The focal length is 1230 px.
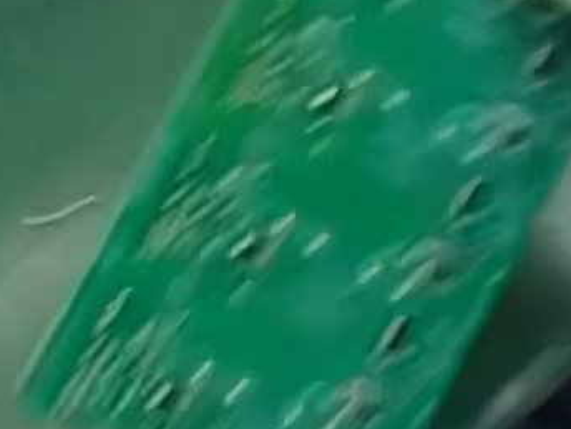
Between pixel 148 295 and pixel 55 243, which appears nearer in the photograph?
pixel 148 295

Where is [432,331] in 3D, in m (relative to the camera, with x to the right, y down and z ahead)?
(0.044, 0.035, 0.366)

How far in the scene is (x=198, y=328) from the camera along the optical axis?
1.100 ft

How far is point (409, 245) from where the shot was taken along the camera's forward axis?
358mm

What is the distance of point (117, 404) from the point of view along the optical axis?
1.084 feet

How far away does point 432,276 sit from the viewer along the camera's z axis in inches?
14.24

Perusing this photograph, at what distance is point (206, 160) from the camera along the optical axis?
326mm

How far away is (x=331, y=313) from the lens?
35.2 centimetres

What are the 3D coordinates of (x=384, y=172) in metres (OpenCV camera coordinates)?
(0.028, -0.012, 0.351)

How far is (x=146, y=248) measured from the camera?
1.066 ft

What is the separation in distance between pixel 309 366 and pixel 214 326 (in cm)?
3.3

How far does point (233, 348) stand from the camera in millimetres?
341

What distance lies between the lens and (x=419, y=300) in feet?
1.189

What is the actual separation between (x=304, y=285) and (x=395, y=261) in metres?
0.029

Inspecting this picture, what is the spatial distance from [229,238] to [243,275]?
11 mm

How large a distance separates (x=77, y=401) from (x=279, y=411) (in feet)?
0.192

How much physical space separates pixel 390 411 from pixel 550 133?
0.097 meters

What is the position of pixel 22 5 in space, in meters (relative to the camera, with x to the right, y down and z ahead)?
(-0.117, -0.093, 0.547)

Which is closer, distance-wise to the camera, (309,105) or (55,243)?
(309,105)

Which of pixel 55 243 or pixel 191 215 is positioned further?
pixel 55 243
